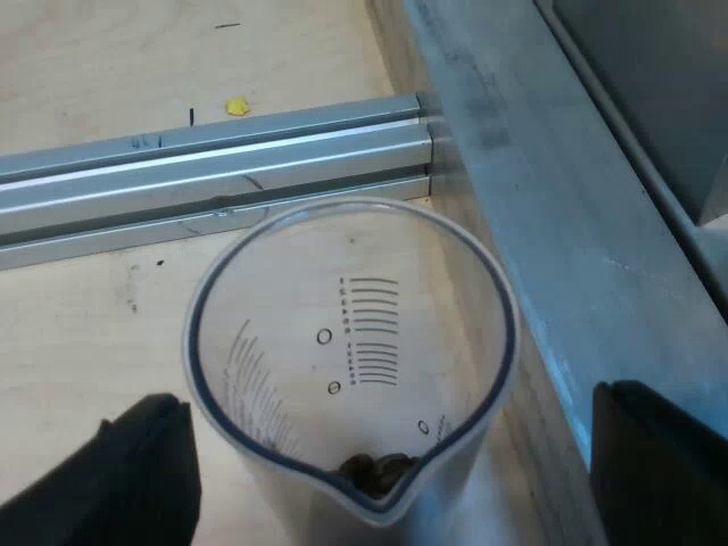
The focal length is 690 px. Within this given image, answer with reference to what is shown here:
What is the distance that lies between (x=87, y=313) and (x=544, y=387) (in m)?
0.164

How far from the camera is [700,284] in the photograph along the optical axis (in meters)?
0.188

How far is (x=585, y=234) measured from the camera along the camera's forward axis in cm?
19.9

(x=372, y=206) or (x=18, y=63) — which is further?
(x=18, y=63)

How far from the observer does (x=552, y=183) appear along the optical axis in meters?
0.212

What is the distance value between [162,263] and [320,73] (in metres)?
0.127

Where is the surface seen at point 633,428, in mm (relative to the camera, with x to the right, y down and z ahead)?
(38, 20, 101)

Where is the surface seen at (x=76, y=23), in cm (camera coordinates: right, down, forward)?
(-15.3, -13.8, 35.9)

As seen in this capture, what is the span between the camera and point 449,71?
9.68 inches

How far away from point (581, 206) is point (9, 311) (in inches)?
7.91

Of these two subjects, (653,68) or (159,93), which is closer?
(653,68)

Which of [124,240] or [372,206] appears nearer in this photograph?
[372,206]

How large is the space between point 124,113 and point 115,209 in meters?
0.086

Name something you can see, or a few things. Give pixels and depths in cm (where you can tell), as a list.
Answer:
- grey beam (546, 229): 20.1 cm
- aluminium rail (216, 170): 25.0 cm
- glass (352, 341)
- counter (91, 331): 24.5 cm

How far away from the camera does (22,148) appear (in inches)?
11.91

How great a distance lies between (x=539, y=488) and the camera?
0.198 metres

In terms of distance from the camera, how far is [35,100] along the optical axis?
0.322 metres

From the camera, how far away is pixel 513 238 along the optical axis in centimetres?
20.0
